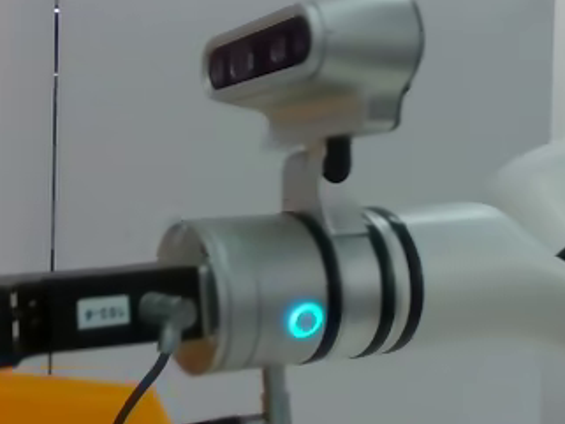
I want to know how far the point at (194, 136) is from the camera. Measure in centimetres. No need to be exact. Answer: 87
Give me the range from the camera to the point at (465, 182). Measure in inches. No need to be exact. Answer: 32
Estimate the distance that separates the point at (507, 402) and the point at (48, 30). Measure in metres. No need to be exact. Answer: 0.47
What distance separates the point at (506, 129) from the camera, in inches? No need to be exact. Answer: 32
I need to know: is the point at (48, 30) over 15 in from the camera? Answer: yes
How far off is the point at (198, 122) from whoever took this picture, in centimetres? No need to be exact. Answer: 87
